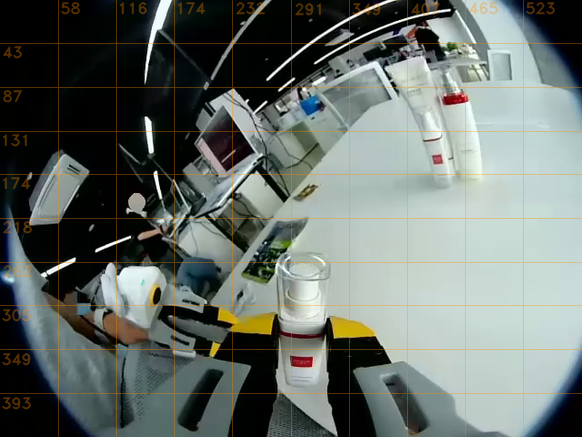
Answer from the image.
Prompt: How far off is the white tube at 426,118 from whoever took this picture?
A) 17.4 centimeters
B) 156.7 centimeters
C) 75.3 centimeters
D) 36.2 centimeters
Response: A

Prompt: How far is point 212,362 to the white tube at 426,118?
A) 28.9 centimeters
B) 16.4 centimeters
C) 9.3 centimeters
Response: A

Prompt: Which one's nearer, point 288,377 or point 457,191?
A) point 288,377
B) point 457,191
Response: A

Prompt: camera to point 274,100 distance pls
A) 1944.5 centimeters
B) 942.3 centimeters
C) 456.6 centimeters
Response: C

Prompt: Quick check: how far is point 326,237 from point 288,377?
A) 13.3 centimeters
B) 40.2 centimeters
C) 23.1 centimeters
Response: C

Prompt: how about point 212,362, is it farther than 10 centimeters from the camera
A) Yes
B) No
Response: B

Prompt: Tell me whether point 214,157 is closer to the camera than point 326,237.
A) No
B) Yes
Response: A

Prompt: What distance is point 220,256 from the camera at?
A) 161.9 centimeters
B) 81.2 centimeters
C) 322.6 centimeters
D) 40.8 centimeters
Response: A

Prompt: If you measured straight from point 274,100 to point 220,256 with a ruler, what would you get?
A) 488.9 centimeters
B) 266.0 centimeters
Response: A

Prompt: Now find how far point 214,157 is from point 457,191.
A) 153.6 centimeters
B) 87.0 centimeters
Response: B

